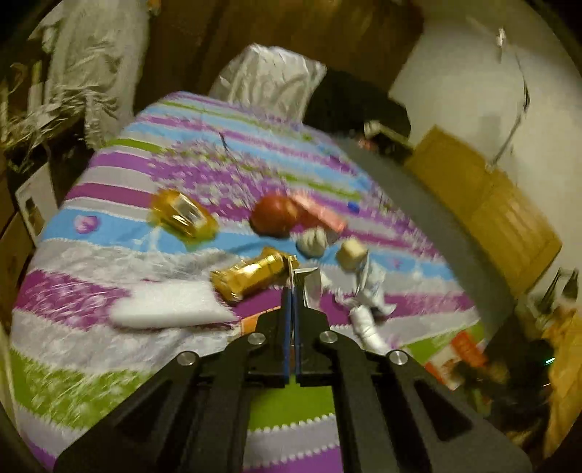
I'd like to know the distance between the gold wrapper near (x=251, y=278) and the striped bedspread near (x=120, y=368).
It's about 17.7 cm.
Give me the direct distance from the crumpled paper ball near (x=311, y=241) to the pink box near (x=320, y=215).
Somewhere around 9.2 cm.
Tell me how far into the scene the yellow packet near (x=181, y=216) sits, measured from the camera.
28.1 cm, roughly.
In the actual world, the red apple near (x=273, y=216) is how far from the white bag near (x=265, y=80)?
That's roughly 140.8 cm.
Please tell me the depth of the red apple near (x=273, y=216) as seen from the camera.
The red apple near (x=273, y=216) sits about 36.0 cm away.
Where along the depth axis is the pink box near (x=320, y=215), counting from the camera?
It's 44.3 cm away.
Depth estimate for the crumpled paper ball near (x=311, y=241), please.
About 37.1 cm.
